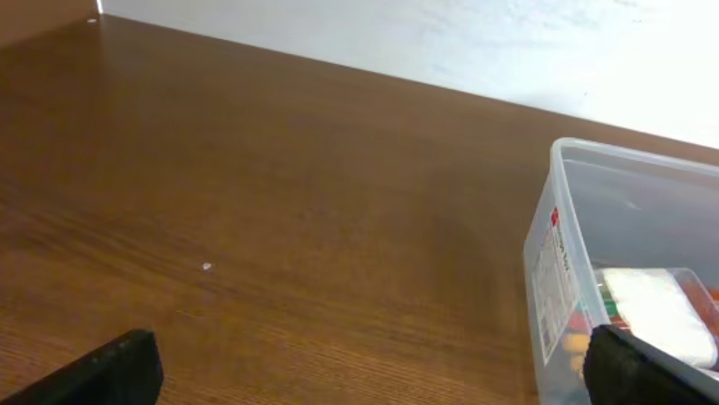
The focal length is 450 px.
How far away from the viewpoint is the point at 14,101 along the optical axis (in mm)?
475

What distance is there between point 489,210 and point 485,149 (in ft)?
0.36

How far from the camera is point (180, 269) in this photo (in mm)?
318

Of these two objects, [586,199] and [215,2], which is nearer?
[586,199]

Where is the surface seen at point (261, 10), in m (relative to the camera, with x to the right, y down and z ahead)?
(-0.138, -0.270, 0.632)

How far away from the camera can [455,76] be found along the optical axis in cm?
60.3

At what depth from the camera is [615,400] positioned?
0.08 metres

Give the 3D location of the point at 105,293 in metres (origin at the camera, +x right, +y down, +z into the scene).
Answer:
(-0.164, 0.059, 0.297)

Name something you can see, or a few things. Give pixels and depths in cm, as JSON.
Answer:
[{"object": "pale wall", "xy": [486, 11], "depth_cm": 54.5}, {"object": "tub", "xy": [558, 286], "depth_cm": 22.8}]

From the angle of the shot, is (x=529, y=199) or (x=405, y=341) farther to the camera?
(x=529, y=199)

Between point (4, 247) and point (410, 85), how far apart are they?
0.47 meters

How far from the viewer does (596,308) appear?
186mm

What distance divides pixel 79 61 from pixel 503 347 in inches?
22.99

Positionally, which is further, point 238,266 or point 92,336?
point 238,266

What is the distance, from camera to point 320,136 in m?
0.48

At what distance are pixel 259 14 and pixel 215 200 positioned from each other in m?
0.37

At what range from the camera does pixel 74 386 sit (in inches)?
2.79

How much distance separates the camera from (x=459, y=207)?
1.328 feet
